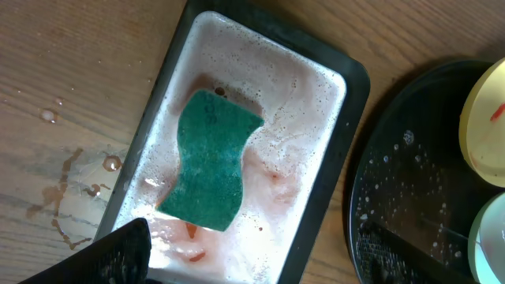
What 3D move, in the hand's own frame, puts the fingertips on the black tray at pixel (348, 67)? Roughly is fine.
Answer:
It's 4 in right, 1 in up and 8 in forward.
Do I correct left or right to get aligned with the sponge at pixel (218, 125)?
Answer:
The answer is left.
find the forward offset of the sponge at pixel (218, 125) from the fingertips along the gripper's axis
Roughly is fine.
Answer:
Looks like 6 in.
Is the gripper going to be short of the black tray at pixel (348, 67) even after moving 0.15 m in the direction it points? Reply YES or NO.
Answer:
YES.
